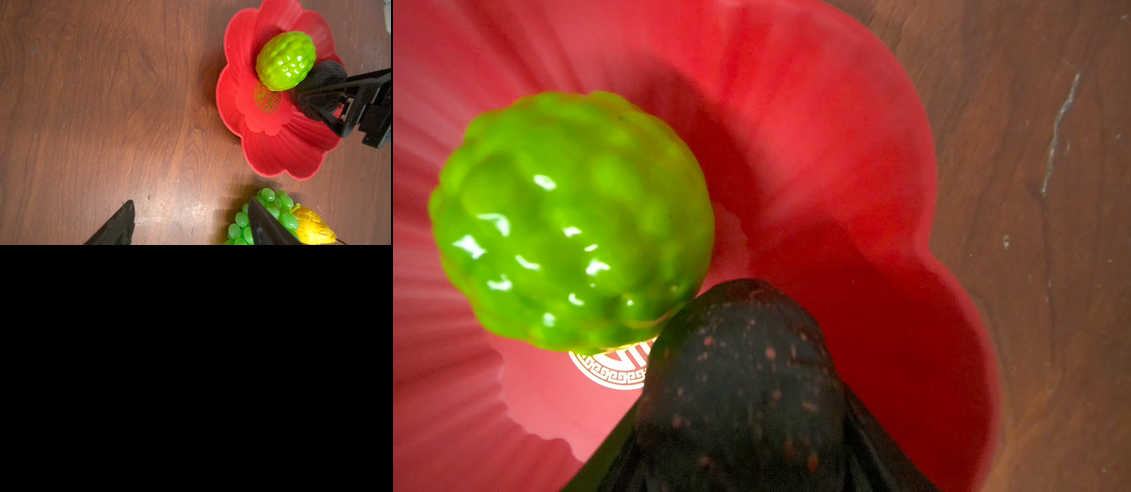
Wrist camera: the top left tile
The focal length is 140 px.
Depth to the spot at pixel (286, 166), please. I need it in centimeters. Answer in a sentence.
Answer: Relative to the camera, the spot at pixel (286, 166) sits at a depth of 20.5 cm.
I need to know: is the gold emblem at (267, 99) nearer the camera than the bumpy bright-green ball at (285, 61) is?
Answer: no
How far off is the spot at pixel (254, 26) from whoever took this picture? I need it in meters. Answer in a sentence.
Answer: The depth of the spot at pixel (254, 26) is 0.199 m.
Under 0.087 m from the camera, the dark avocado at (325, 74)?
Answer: no
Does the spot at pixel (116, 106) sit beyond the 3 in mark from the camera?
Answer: yes
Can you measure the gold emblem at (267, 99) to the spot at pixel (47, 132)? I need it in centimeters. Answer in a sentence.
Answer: The distance separating the gold emblem at (267, 99) and the spot at pixel (47, 132) is roughly 31.2 cm.
